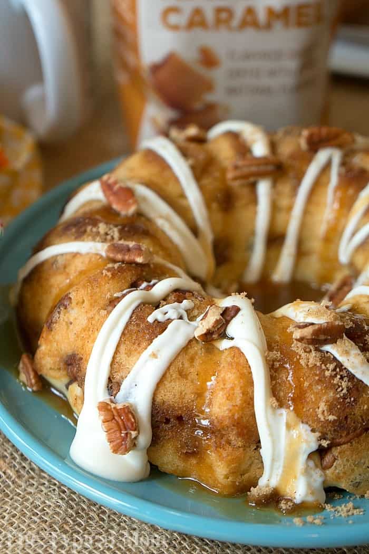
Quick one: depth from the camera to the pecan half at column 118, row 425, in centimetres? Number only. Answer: 50.4
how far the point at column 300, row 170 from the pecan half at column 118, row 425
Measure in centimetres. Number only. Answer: 23.9
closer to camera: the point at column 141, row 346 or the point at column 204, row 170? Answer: point at column 141, row 346
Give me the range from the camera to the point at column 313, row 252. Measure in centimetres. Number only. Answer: 67.7
